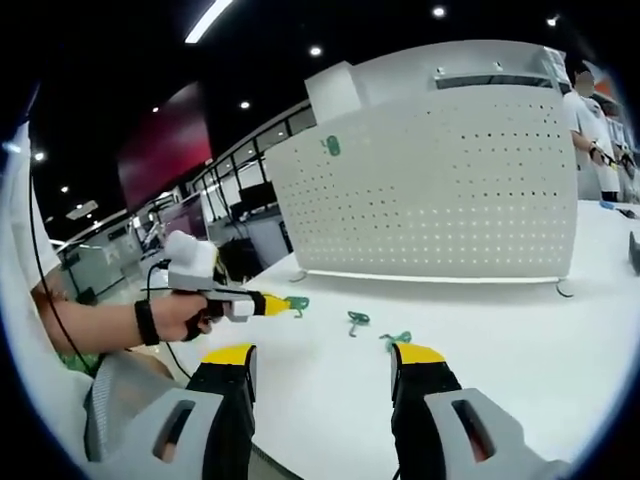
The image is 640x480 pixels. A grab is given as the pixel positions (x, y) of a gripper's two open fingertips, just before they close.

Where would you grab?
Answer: [[353, 327], [368, 312]]

